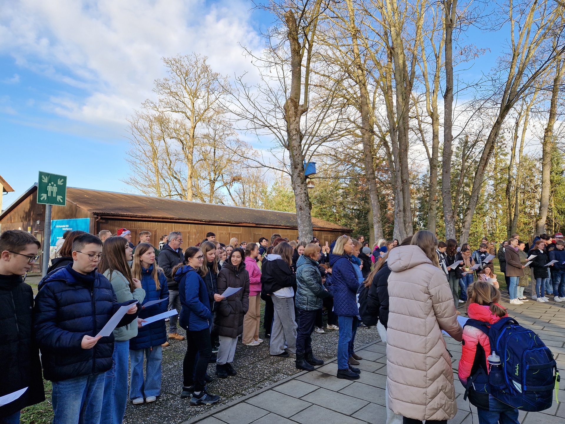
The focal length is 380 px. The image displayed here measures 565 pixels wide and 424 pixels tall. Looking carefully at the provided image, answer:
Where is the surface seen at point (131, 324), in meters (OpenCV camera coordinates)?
(-1.54, 1.16, 3.85)

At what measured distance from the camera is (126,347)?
3.88 meters

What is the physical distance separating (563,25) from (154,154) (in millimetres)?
28007

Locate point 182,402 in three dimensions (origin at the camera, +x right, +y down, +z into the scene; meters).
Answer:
(-1.19, 2.25, 4.45)

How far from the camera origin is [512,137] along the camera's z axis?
2534cm

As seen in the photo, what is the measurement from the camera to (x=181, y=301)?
4.56 metres

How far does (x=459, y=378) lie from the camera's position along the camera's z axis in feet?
10.2

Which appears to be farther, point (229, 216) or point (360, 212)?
point (360, 212)

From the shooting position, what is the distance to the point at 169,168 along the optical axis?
104 feet

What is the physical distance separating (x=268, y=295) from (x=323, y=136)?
24.1 feet

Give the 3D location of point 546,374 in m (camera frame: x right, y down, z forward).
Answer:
(1.88, 1.16, 2.68)

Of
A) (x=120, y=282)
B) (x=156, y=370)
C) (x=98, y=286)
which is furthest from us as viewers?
(x=156, y=370)

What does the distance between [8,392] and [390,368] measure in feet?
9.21

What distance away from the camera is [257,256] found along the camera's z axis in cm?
747

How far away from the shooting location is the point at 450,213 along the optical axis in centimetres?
1367

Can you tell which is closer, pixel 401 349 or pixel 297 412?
pixel 401 349

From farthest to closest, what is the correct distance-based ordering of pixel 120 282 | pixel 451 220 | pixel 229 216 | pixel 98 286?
pixel 229 216
pixel 451 220
pixel 120 282
pixel 98 286

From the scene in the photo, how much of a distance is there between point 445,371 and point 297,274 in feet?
9.86

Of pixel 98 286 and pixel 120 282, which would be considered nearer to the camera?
pixel 98 286

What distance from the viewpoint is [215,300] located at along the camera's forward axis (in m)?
5.25

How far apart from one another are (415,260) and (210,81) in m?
30.1

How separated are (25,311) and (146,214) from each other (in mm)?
16790

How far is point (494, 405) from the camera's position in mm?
2986
